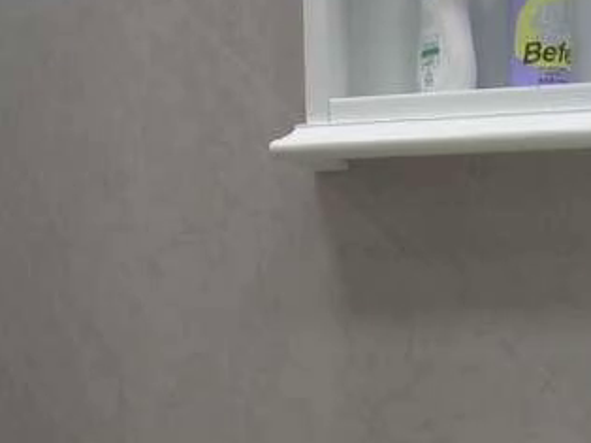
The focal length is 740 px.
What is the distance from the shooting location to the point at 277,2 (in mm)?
653

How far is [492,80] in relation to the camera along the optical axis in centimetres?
59.9

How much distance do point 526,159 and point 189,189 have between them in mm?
287

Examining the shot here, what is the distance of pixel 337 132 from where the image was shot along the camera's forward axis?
505 mm

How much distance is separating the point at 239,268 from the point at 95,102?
20.4 cm

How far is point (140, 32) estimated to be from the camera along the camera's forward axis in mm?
685

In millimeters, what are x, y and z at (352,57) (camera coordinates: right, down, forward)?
(48, -133, 628)

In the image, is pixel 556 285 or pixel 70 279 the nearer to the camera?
pixel 556 285

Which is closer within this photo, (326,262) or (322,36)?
(322,36)

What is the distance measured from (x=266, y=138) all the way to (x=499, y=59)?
0.660 ft

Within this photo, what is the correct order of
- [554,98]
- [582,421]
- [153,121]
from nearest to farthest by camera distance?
[554,98]
[582,421]
[153,121]

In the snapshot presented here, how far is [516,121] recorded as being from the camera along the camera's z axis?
1.565ft

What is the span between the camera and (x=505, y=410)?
0.591m

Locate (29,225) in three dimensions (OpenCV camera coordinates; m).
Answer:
(-0.251, 0.004, 0.713)

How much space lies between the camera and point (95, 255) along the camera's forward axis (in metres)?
0.692

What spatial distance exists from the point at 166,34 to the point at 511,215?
0.336 m

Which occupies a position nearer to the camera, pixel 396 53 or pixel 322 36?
pixel 322 36

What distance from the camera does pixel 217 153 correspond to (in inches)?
26.05

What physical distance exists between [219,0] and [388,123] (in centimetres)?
23.7

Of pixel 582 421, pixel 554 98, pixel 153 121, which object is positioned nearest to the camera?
pixel 554 98

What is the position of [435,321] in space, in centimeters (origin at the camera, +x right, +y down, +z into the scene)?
(11.6, 8.2, 60.6)

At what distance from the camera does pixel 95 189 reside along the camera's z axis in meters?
0.694

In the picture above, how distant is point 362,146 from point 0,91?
15.88 inches
